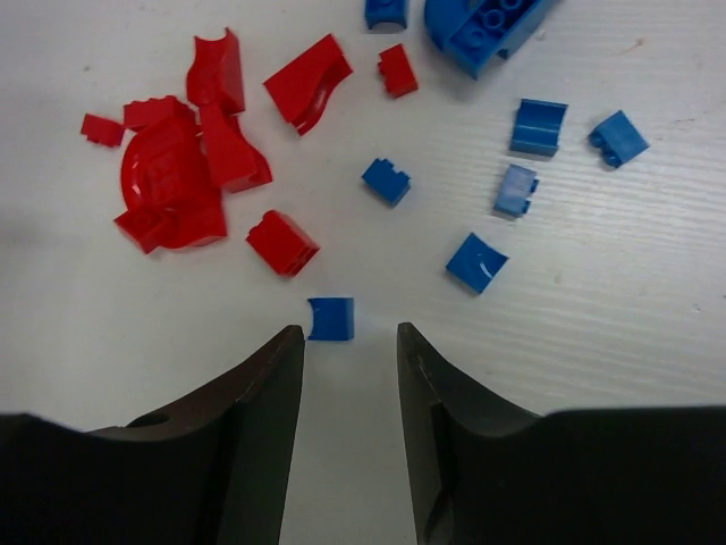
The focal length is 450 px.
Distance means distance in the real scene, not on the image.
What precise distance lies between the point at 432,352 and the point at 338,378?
0.229ft

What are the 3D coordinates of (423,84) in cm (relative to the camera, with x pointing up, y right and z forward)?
(7.3, 2.2, 17.0)

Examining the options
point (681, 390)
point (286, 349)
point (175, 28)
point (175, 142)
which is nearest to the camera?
point (286, 349)

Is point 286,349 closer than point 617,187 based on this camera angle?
Yes

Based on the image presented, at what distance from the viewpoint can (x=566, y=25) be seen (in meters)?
0.159

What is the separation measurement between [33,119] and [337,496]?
0.720ft

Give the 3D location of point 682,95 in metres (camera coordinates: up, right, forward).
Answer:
(0.061, 0.108, 0.150)

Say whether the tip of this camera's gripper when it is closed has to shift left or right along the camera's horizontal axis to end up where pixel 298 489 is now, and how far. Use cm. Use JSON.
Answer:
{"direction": "left", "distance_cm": 2.1}

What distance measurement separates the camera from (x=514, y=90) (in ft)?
0.533

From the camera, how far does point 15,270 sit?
0.687 ft

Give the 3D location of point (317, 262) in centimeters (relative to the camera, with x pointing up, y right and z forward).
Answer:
(0.5, -1.9, 17.7)

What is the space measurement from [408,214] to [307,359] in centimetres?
6.9

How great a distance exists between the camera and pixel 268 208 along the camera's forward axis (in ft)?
0.597

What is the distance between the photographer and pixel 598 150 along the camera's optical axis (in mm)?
156

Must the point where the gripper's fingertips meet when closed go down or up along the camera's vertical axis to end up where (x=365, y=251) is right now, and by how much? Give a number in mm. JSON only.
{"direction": "up", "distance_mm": 28}

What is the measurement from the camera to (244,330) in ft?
0.600

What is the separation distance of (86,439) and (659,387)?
167mm

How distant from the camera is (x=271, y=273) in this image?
0.181 metres

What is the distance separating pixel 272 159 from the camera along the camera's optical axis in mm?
182

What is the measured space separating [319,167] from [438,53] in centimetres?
6.2

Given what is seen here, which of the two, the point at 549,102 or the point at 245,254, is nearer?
the point at 549,102

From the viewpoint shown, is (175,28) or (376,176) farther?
(175,28)

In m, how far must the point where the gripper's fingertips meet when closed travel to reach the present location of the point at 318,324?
0.025

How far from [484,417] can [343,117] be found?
13.7cm

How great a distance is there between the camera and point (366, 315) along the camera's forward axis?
17.2 cm

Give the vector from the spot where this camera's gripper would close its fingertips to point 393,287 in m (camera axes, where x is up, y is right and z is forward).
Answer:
(0.015, 0.016, 0.021)

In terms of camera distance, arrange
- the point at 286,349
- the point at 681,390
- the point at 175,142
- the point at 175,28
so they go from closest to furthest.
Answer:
the point at 286,349
the point at 681,390
the point at 175,142
the point at 175,28
